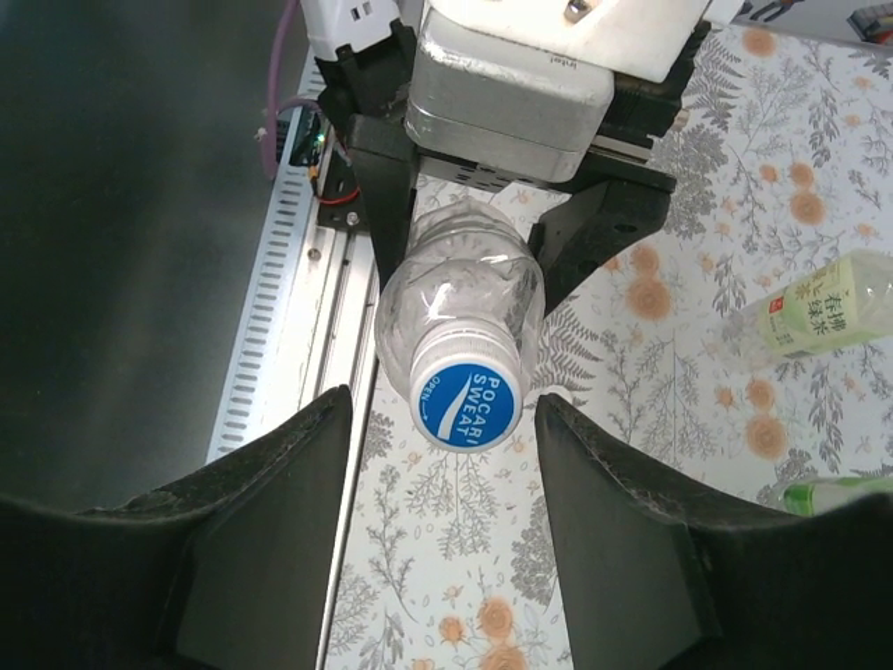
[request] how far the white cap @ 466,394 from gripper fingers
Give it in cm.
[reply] 1.2 cm
